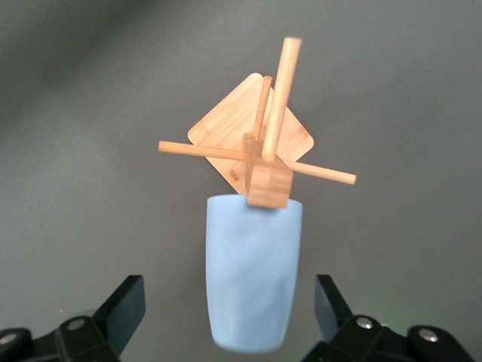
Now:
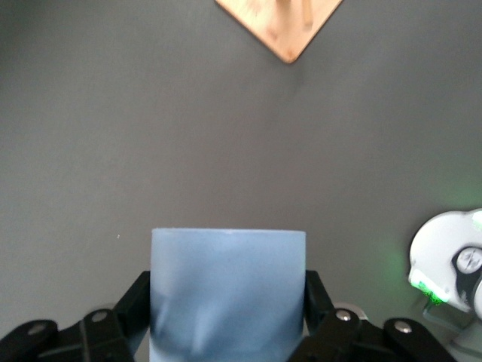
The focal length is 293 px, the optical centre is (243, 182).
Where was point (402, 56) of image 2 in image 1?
[344, 213]
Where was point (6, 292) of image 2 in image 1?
out of view
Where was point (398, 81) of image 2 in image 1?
[337, 232]
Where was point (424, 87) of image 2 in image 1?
[359, 241]
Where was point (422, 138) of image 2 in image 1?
[351, 282]
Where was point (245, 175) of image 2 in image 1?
[187, 281]
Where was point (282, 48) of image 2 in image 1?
[240, 187]
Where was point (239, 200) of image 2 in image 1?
[179, 301]
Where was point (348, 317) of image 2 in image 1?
on the gripper
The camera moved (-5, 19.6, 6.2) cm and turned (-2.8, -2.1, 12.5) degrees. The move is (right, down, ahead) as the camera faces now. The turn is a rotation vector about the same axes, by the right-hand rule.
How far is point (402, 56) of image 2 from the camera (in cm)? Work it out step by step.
Same point in image 1: (344, 213)
Lens distortion: small
Without the rotation = (344, 213) rotated by (2.8, 2.1, -12.5) degrees = (359, 175)
Disparity in y = 175 - 56 = 119 px
Pixels from centre = 175 - 182 = -7 px
Depth = (focal length · move down - pixels from centre · move ahead) / disparity = (293 · 19.6 - (-7) · 6.2) / 119 = (5742.8 - (-43.4)) / 119 = 5786.2 / 119 = 48.6 cm
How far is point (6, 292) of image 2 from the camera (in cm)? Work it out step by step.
Same point in image 1: out of view, so can't triangulate
Estimated depth ≈ 56.3 cm
